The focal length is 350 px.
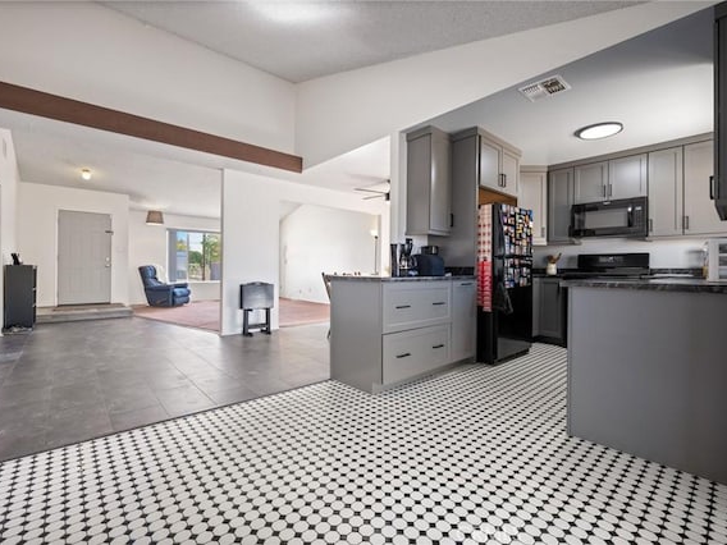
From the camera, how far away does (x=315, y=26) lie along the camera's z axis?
11.1ft

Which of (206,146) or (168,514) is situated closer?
(168,514)

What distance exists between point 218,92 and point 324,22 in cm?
189

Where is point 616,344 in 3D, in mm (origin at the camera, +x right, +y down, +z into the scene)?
(1405, 402, 1934)

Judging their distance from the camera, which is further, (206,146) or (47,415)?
(206,146)

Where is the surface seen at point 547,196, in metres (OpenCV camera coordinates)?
(2.59, -1.08, 4.90)

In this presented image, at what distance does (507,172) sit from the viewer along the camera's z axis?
4005 millimetres

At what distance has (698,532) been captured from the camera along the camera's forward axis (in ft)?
4.26

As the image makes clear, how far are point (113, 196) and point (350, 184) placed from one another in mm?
5555

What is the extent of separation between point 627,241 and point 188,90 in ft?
19.2

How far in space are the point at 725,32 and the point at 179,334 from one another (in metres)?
6.04

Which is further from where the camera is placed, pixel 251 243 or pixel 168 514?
pixel 251 243

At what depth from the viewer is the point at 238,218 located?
17.0 ft

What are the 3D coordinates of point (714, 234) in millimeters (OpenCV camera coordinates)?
(3803, -409, 3774)

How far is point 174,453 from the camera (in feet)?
6.02

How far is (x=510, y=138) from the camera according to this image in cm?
387

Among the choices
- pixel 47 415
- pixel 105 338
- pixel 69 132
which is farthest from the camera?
pixel 105 338

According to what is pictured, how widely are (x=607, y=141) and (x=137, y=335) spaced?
6.59 m

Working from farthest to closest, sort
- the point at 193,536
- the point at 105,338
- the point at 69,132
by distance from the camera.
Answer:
the point at 105,338, the point at 69,132, the point at 193,536

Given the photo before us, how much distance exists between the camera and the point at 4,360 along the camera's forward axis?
11.6 ft

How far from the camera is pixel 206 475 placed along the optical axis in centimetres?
164

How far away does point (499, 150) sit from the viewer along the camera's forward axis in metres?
3.86

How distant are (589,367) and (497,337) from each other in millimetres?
1544
